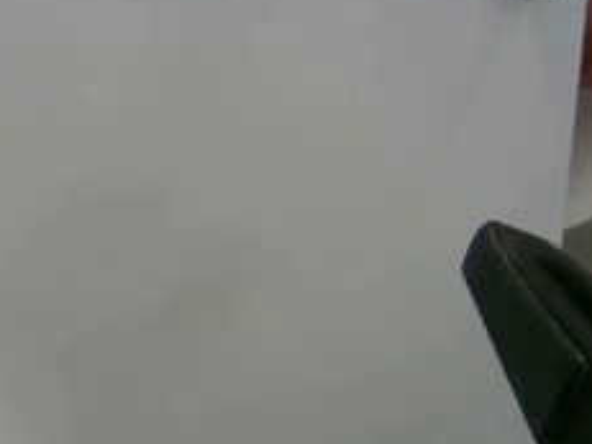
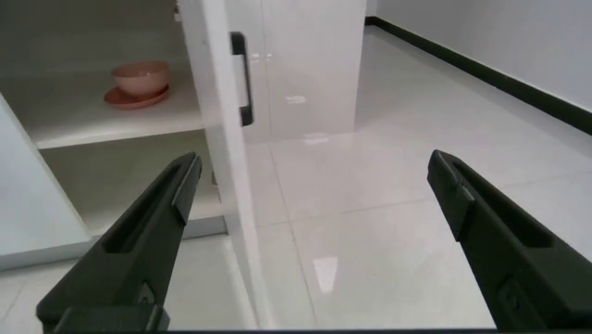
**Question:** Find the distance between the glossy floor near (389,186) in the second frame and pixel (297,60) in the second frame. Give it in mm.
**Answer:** 626

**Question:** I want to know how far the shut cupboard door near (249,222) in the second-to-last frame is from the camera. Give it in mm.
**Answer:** 478

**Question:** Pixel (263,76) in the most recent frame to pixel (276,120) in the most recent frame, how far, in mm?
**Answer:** 204

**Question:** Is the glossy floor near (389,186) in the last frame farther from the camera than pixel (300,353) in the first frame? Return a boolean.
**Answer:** True

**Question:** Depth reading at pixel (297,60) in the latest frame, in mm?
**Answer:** 1240

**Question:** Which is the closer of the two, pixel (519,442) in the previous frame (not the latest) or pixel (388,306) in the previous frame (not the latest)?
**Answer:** pixel (388,306) in the previous frame (not the latest)

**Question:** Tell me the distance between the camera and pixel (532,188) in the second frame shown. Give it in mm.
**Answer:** 1115

